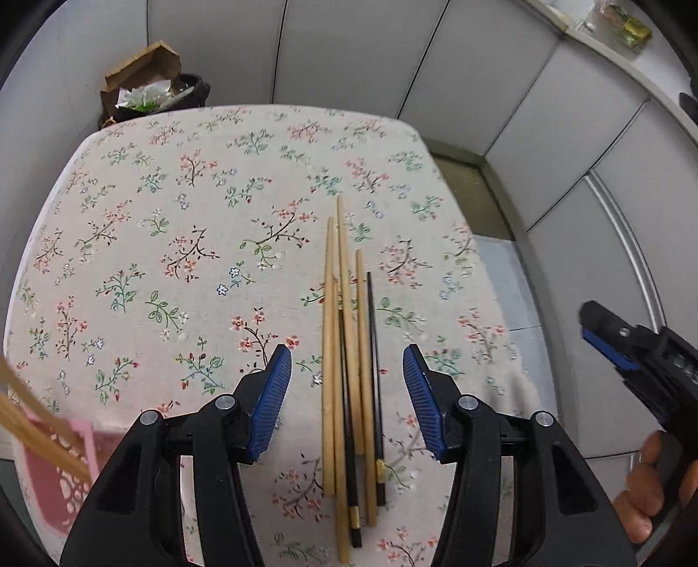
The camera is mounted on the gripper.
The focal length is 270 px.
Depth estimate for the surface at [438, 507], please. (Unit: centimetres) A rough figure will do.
It's roughly 16 cm from the lens.
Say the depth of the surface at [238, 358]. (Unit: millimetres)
Depth: 184 mm.
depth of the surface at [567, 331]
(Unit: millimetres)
The depth is 565 mm.
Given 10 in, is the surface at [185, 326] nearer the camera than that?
Yes.
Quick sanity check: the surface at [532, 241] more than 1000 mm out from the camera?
No.
